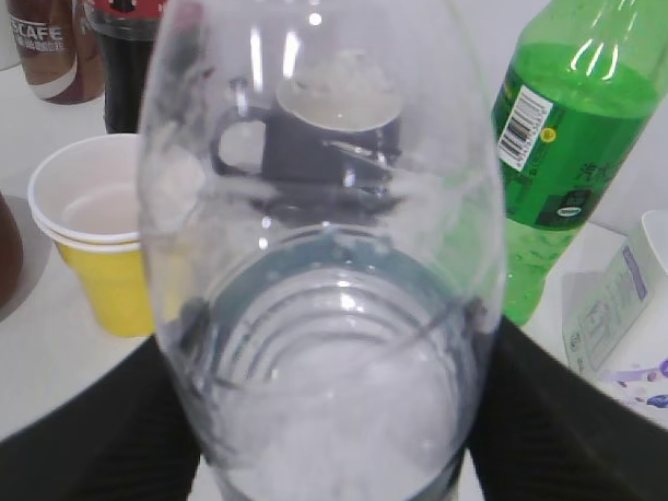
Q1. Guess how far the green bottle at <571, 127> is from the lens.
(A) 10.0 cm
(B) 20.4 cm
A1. B

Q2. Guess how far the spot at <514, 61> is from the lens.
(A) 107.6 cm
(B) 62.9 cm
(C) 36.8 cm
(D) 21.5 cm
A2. D

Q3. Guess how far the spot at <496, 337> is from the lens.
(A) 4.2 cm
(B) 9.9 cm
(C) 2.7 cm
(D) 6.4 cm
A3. B

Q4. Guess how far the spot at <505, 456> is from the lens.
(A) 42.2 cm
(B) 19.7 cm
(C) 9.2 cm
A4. C

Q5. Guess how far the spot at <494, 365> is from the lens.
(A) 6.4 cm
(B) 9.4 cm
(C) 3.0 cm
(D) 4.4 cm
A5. B

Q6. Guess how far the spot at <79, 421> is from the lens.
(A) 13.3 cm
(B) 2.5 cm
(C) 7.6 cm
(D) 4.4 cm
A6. C

